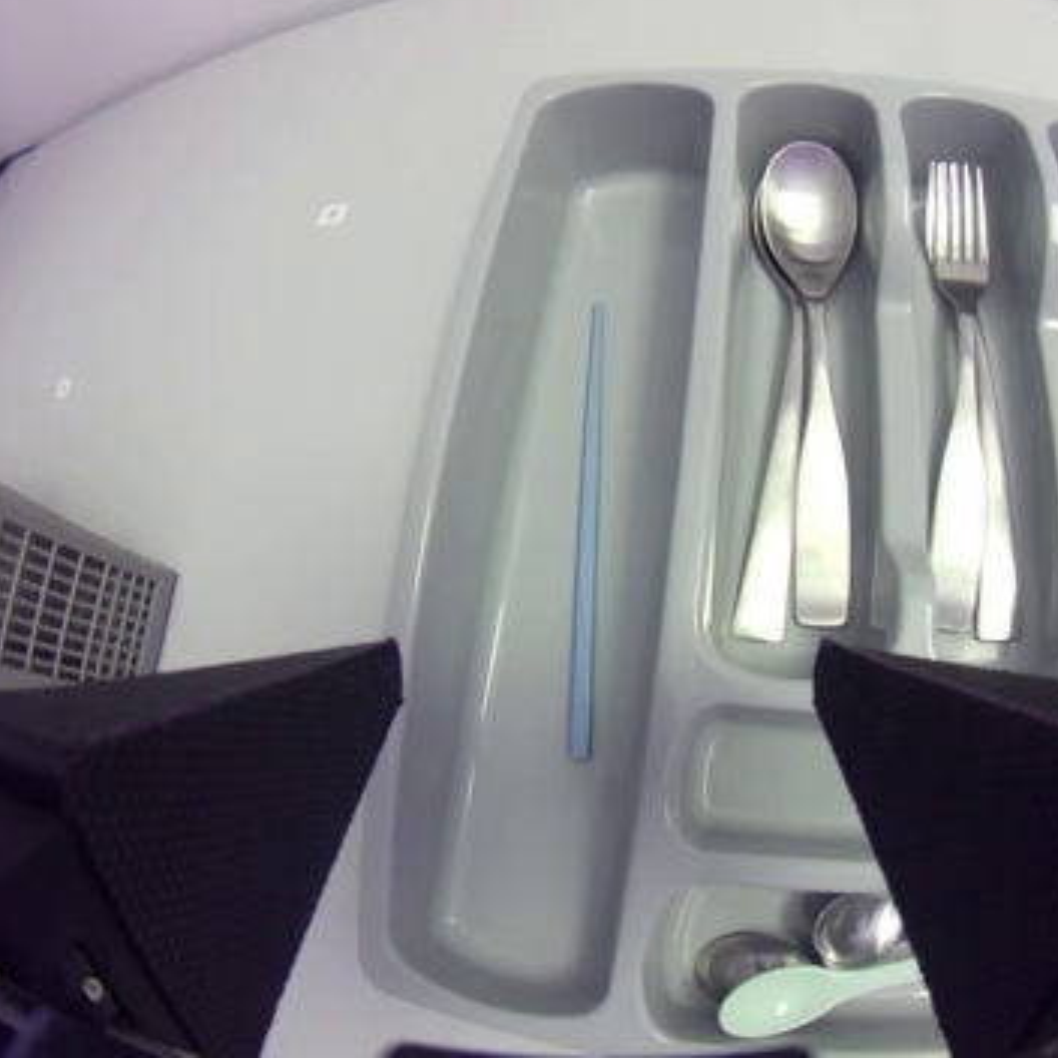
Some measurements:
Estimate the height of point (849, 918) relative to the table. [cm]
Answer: 1.6 cm
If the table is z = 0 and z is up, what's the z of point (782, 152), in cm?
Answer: 3.2 cm
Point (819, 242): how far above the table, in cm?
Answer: 1.8 cm
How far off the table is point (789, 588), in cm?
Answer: 0.0 cm
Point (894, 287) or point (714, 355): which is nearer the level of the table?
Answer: Point (894, 287)
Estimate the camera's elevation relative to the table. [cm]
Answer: 23.1 cm
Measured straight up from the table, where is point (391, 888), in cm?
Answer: 3.5 cm
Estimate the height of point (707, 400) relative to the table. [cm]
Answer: 5.3 cm
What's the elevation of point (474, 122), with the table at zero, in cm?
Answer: 0.0 cm
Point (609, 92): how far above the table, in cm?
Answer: 5.6 cm
